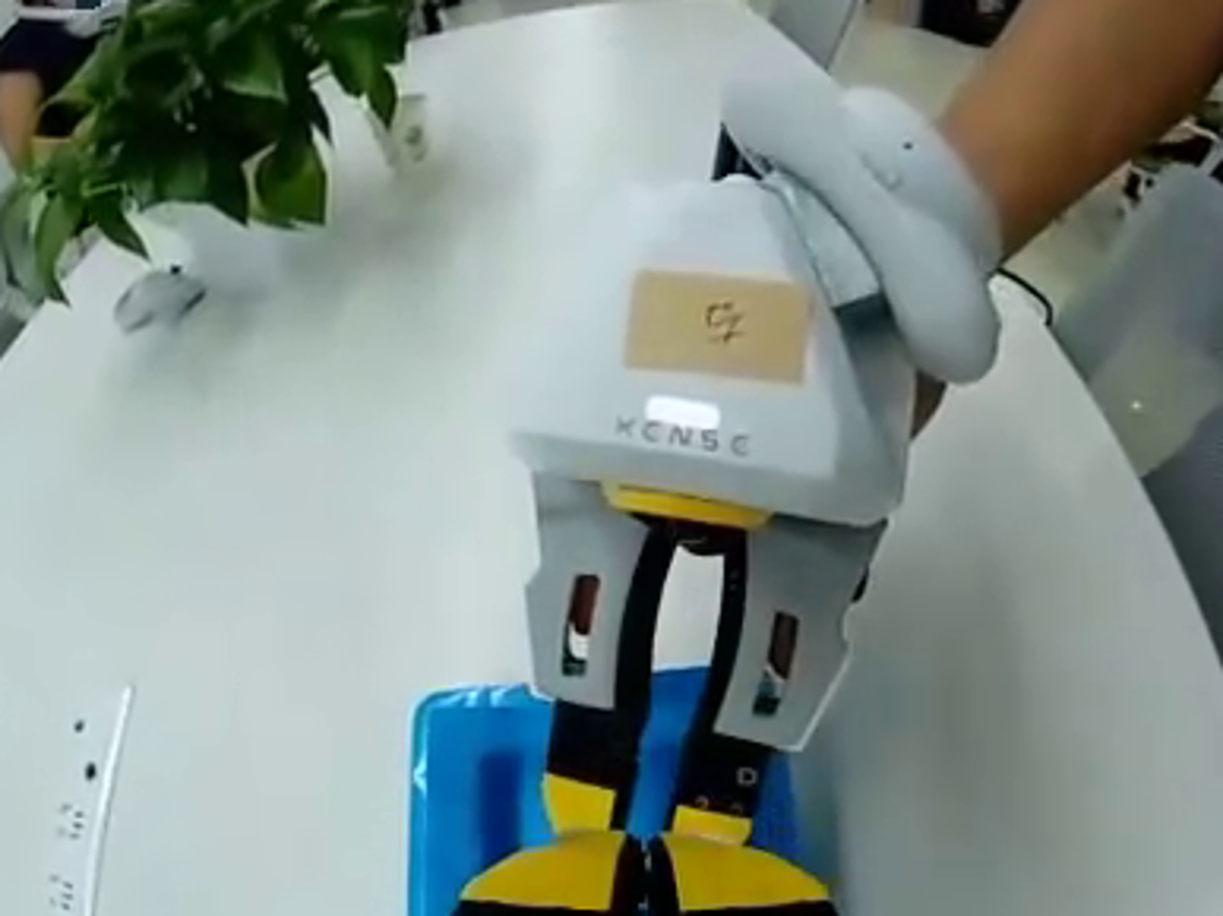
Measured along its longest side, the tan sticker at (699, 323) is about 26 mm.
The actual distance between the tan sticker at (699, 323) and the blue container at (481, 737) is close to 193 mm.
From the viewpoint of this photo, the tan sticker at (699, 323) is 91 mm away.
